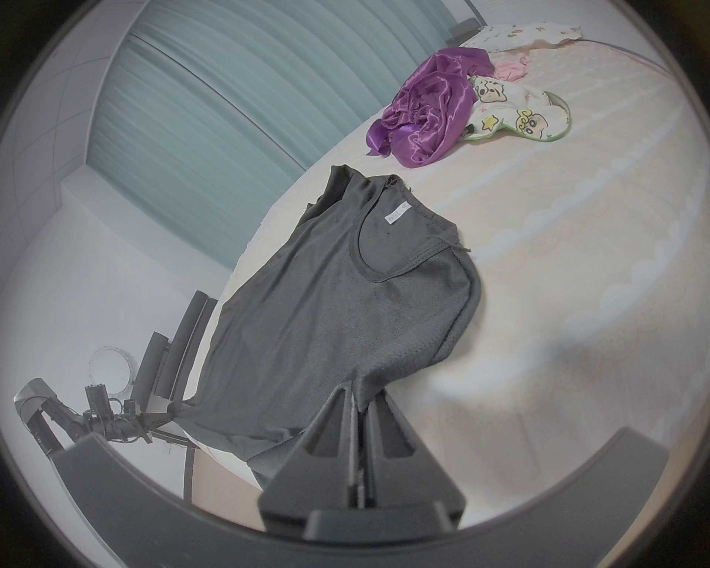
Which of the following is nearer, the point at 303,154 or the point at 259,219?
the point at 303,154

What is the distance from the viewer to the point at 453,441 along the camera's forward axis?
7.4 cm

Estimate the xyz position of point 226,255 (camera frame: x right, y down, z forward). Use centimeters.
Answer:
(-158.2, -35.3, 208.7)

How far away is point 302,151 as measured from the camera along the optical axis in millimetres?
1314

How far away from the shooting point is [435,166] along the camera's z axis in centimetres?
21.2

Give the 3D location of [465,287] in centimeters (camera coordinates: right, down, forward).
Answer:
(6.6, 0.2, 10.6)

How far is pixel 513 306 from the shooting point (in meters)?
0.09

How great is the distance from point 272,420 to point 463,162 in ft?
1.10

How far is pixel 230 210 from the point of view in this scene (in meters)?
1.66

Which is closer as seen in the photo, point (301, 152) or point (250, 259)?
point (250, 259)

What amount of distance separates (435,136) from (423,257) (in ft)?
0.61

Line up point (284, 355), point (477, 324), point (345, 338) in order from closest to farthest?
point (477, 324) < point (345, 338) < point (284, 355)

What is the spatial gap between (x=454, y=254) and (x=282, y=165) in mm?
1727

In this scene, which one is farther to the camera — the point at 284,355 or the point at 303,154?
the point at 303,154

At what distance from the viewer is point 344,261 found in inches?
8.64

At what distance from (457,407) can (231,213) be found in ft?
7.30

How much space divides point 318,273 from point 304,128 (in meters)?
1.54

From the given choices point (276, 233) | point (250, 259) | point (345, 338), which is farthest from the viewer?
point (250, 259)

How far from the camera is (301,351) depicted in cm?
18.5

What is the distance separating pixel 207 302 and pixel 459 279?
7.989 ft

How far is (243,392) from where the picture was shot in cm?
21.3

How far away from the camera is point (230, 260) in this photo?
2.15 m

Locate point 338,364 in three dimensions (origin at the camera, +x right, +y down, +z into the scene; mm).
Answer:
(-12, 62, 142)
